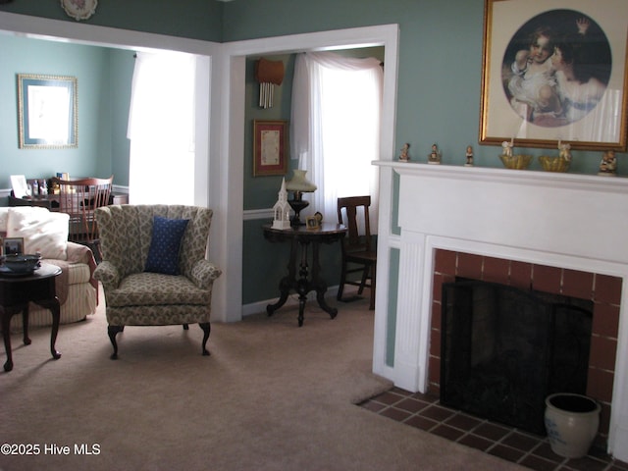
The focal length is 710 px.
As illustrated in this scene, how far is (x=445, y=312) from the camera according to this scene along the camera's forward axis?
13.1 ft

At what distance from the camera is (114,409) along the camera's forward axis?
383cm

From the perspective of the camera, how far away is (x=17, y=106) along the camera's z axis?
711 centimetres

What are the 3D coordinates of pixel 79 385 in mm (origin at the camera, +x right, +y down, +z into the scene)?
(-1364, 872, 4148)

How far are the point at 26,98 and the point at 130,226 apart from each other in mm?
2900

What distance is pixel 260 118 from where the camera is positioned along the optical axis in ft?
18.8

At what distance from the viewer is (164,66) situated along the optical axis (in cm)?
663

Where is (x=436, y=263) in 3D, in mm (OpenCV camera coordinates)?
(703, 161, 4098)

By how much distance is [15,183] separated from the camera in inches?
273

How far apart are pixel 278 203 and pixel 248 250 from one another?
1.58 ft

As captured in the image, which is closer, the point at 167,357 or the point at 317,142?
the point at 167,357

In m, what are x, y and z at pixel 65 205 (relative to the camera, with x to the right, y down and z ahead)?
(-2.32, -0.28, 6.63)

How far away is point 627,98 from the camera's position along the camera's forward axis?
10.8 feet

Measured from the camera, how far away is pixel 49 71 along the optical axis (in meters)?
7.30

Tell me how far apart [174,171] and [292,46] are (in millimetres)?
2200

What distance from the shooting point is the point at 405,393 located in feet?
13.8

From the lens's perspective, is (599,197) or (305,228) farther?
(305,228)

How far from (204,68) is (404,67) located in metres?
1.83

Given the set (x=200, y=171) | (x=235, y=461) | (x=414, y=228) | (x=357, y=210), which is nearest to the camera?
(x=235, y=461)

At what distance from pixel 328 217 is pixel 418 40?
263 cm

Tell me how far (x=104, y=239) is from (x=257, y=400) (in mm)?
1689

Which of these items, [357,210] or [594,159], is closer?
[594,159]

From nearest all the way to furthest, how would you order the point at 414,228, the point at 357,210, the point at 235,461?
the point at 235,461
the point at 414,228
the point at 357,210
